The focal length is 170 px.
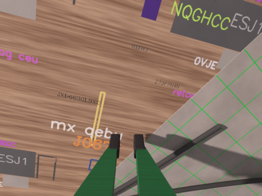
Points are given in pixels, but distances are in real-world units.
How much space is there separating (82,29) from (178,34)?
87mm

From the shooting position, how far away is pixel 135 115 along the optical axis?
0.594ft

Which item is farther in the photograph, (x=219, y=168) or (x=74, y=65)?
(x=219, y=168)

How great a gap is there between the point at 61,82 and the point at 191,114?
0.462ft

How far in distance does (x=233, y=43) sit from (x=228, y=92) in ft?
0.17

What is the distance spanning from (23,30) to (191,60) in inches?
6.12

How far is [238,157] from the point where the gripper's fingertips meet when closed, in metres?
0.15

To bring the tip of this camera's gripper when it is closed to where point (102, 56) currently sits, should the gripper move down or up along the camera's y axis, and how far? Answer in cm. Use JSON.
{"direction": "up", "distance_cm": 8.0}

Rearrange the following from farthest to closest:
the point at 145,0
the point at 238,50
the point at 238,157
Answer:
the point at 238,157
the point at 238,50
the point at 145,0

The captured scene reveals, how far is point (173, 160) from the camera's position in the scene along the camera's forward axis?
20.7 centimetres

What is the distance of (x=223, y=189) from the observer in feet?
0.76

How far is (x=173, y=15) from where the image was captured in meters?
0.15

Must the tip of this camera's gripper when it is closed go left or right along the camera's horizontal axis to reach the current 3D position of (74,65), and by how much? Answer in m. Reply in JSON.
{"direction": "left", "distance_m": 0.050}

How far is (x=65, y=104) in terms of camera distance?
0.17 m

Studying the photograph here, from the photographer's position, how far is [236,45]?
0.16 m

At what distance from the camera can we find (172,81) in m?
0.17

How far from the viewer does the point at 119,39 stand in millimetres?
151

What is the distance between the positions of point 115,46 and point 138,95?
0.05 m

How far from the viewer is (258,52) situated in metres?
0.16

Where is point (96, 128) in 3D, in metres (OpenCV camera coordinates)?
(-0.038, 0.034, 0.184)

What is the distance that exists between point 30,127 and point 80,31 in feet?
0.38

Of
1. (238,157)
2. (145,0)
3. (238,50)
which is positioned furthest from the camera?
(238,157)

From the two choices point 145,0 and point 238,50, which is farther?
point 238,50

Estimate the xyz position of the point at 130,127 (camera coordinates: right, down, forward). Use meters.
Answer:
(-0.001, 0.033, 0.187)

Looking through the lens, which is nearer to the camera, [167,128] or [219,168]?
[167,128]

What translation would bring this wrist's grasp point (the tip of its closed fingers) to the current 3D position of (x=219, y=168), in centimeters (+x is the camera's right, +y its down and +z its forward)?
(12.0, 5.2, 5.0)

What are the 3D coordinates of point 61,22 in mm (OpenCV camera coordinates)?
(-60, -65, 143)
